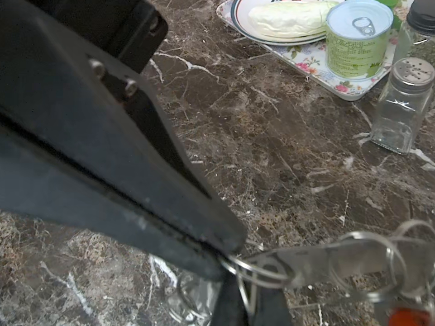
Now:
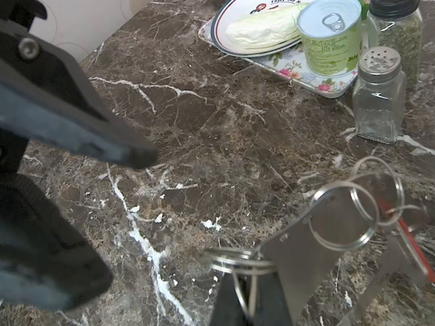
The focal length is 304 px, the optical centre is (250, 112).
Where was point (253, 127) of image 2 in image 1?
[265, 115]
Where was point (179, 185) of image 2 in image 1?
hidden
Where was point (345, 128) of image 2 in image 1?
[359, 132]
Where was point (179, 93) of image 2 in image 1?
[190, 67]
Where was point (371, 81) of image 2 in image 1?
[402, 90]
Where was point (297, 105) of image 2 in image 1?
[312, 101]
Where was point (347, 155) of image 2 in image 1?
[359, 158]
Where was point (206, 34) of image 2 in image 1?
[224, 13]
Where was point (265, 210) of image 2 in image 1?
[272, 199]
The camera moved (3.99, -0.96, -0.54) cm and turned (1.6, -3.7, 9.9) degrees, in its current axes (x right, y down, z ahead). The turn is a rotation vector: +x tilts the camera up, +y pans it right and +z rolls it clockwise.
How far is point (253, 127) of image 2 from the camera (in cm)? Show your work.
In image 1: (265, 115)
Lens distortion: small
Corrected for the turn = (265, 115) rotated by (-1.6, 3.7, -9.9) degrees = (286, 119)
Disparity in x = 286 - 253 = 33 px
Pixels from centre = 286 - 250 = 36 px
Depth = (focal length * move right - pixels from centre * move ahead) / disparity = (304 * 3.99 - 36 * (-0.54)) / 33 = (1212.96 - (-19.44)) / 33 = 1232.4 / 33 = 37.3 cm
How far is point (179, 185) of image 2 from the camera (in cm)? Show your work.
In image 1: hidden, so can't triangulate
Depth ~ 36.0 cm
